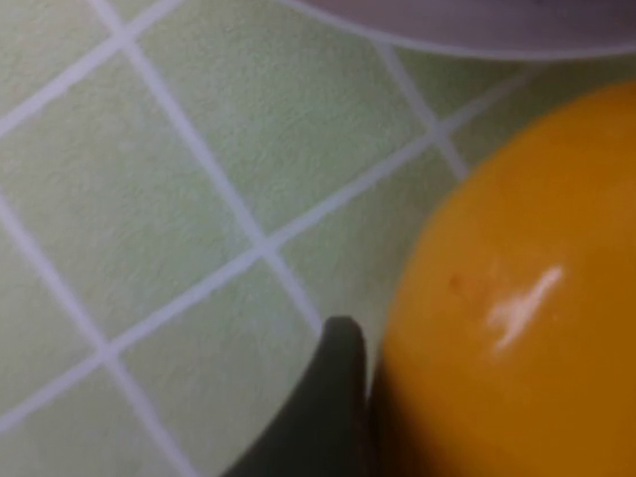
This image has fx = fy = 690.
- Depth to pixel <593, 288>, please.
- about 8 cm
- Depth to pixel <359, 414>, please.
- about 8 cm
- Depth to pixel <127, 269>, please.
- about 16 cm
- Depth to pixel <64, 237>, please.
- about 16 cm
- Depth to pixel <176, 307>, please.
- about 17 cm
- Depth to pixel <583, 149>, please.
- about 9 cm
